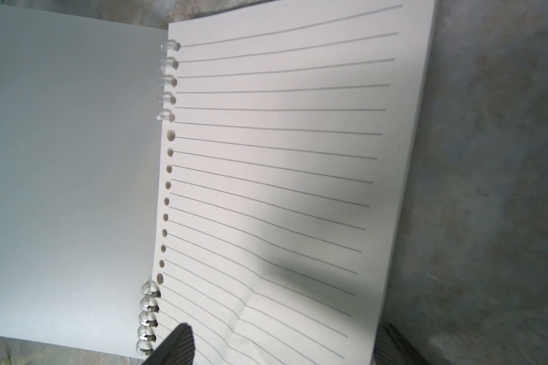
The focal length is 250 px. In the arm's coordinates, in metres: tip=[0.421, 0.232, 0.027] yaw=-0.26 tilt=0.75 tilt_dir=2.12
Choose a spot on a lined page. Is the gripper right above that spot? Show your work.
Lined page: at (300, 72)
Going straight down, the gripper lands at: (310, 316)
Gap right in the picture ≈ -0.003 m
Gap up in the picture ≈ 0.103 m
Picture right, in the arm's axes = (cos(yaw), sin(yaw)) = (cos(-0.26), sin(-0.26)) = (0.966, -0.257)
Picture up, in the arm's axes = (-sin(yaw), cos(yaw)) = (0.257, 0.966)
Move = gap right × picture right + gap up × picture up = -0.003 × (0.966, -0.257) + 0.103 × (0.257, 0.966) = (0.024, 0.100) m
New position = tip + move = (0.421, 0.232) + (0.024, 0.100) = (0.445, 0.332) m
Length of the move = √(0.024² + 0.100²) = 0.103 m
Lined up (within 0.02 m)? 0.103 ≥ 0.02, so no
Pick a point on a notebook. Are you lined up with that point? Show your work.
Notebook: at (260, 212)
Going straight down, the gripper lands at: (310, 316)
Gap right in the picture ≈ -0.027 m
Gap up in the picture ≈ 0.043 m
Picture right, in the arm's axes = (cos(yaw), sin(yaw)) = (cos(-0.26), sin(-0.26)) = (0.966, -0.257)
Picture up, in the arm's axes = (-sin(yaw), cos(yaw)) = (0.257, 0.966)
Move = gap right × picture right + gap up × picture up = -0.027 × (0.966, -0.257) + 0.043 × (0.257, 0.966) = (-0.015, 0.048) m
New position = tip + move = (0.421, 0.232) + (-0.015, 0.048) = (0.406, 0.280) m
Length of the move = √((-0.015)² + 0.048²) = 0.050 m
Lined up (within 0.02 m)? 0.050 ≥ 0.02, so no
